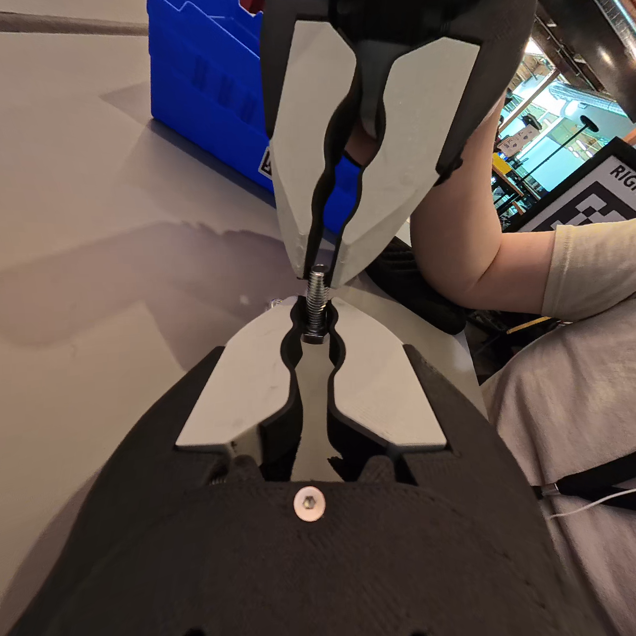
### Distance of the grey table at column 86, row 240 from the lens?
6.6 in

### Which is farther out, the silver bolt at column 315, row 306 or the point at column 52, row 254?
The point at column 52, row 254

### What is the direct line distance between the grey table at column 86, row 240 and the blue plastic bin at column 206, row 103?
7.2 in

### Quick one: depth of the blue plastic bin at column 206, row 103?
10.0 in

